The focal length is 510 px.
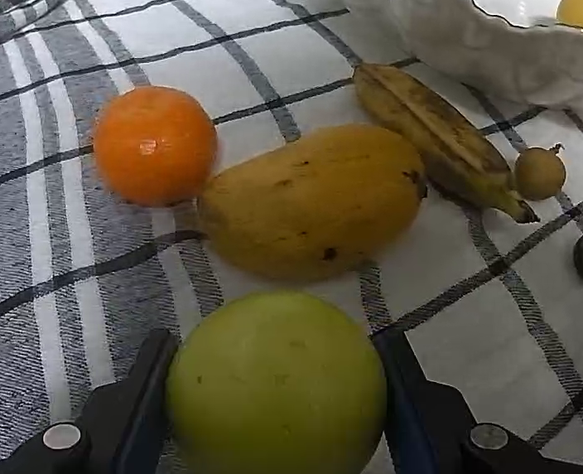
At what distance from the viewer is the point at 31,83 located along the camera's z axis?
23.3cm

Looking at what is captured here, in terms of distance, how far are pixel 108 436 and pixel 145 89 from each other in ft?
0.45

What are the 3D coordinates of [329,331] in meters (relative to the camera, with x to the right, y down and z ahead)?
(0.007, 0.018, 0.096)

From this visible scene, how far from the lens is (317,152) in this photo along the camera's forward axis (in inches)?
6.43

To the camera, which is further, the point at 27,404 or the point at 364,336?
the point at 27,404

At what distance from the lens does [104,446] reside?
7.5 centimetres

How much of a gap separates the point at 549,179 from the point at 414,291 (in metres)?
0.08

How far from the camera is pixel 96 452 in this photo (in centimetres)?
7.4

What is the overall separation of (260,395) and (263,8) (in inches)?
10.17

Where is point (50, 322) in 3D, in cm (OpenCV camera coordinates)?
(-8.0, 2.9, 15.6)

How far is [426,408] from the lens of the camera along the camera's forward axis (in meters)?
0.09

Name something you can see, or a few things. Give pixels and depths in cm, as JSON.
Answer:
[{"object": "spotted banana", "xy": [438, 137], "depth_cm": 19.0}, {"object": "tangerine", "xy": [154, 143], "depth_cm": 16.7}, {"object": "small brown fruit", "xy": [539, 172], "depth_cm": 19.4}, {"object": "mango", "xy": [314, 201], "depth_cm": 15.4}, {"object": "green apple", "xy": [277, 399], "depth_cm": 8.7}, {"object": "white scalloped bowl", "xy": [455, 13], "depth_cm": 18.4}]

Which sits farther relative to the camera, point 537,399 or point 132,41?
point 132,41

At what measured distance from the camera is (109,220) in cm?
18.2

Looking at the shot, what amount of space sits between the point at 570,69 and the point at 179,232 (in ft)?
0.56

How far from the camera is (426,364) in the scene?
0.16 meters

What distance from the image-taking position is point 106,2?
11.26 inches

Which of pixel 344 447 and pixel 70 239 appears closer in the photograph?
pixel 344 447
